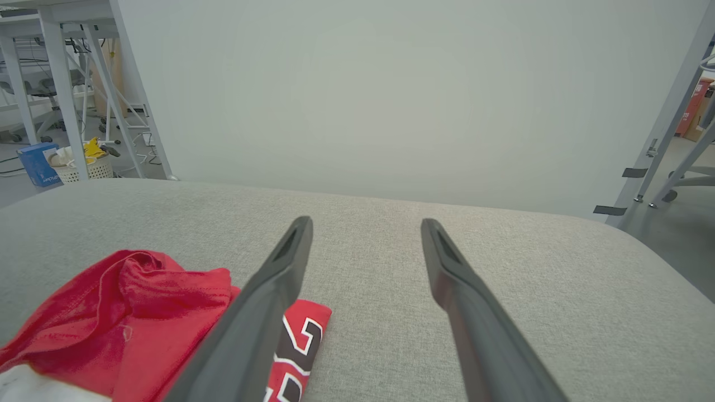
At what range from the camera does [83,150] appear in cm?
105.7

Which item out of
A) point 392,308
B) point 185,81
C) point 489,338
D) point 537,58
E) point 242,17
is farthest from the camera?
point 185,81

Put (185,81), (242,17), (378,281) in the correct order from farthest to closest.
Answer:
1. (185,81)
2. (242,17)
3. (378,281)

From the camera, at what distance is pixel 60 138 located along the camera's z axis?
2123 mm

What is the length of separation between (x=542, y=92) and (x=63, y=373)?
73.0 centimetres

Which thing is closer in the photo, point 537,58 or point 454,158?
point 537,58

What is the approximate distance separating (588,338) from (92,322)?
0.40 meters

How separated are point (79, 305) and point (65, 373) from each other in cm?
4.5

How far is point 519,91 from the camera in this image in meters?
0.52

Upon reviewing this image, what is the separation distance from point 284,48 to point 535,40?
0.49 meters

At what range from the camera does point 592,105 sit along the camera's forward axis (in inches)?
19.73

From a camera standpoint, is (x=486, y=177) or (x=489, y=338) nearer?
(x=489, y=338)

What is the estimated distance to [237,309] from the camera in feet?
0.22

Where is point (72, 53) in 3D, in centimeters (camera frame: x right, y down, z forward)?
(-222.1, -116.4, 202.5)

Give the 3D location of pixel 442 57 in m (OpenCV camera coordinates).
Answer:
(0.169, -0.275, 0.521)

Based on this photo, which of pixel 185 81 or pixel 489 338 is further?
pixel 185 81

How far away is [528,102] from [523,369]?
605mm

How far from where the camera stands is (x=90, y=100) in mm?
2210

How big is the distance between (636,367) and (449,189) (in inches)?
18.42

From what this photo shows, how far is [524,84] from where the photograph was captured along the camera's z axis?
511 mm

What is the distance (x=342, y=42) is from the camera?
0.55 m

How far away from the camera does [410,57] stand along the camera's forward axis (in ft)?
1.75

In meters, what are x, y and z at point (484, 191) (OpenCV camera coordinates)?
(0.298, -0.021, 0.629)
